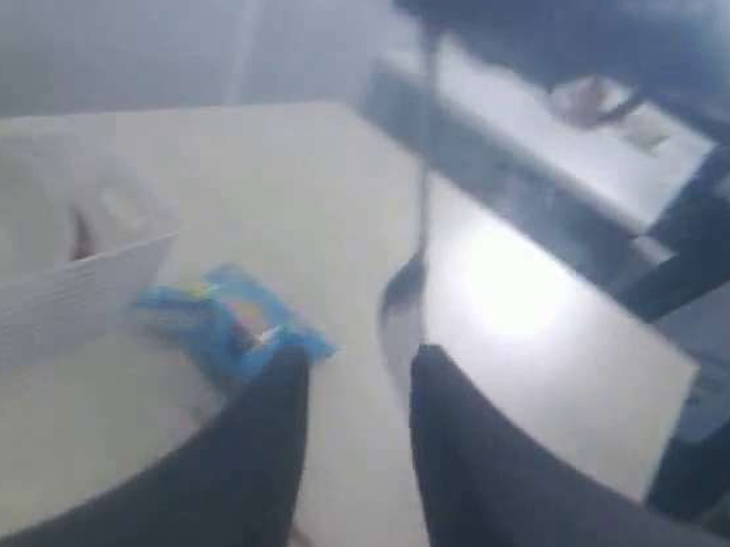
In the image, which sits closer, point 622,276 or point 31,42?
point 31,42

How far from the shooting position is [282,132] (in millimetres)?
937

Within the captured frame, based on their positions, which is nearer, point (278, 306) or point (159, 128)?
point (278, 306)

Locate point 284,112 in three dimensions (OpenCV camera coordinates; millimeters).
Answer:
(-127, -253, 997)

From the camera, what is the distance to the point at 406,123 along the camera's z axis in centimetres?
148.9

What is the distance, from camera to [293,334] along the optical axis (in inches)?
20.81

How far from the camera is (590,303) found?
888 mm

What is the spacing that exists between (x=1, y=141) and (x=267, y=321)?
0.232 m

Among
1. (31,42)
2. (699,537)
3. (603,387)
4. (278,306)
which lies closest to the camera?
(699,537)

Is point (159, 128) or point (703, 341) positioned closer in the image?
point (159, 128)

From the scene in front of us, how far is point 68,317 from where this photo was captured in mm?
442

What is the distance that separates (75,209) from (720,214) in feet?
5.227

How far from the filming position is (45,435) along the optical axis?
41.7cm

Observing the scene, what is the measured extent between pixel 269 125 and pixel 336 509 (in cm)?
62.2

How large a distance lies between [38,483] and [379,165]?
2.279 ft

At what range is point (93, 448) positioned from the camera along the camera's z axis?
42.4cm

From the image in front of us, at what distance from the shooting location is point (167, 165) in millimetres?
731

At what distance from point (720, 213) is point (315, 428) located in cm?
149.6

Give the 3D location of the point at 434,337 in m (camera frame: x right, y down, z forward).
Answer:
(0.072, 0.066, 0.670)

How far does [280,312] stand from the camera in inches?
21.88

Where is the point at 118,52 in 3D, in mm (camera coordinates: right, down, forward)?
(-382, -342, 983)

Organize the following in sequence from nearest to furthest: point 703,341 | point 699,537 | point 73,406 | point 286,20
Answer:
point 699,537, point 73,406, point 286,20, point 703,341

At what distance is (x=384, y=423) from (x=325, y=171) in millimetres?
441
